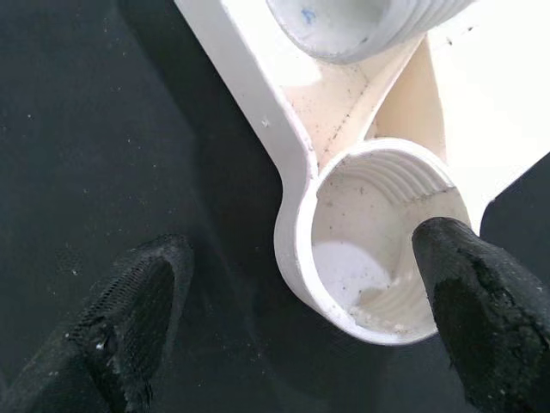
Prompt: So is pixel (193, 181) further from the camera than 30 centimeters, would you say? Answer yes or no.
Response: No

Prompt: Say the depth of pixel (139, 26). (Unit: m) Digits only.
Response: 0.136

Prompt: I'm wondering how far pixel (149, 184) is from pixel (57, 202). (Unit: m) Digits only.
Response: 0.031

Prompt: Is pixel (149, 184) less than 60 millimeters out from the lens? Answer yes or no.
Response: No

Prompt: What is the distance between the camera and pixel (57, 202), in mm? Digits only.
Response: 119

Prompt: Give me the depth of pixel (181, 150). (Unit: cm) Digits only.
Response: 13.4

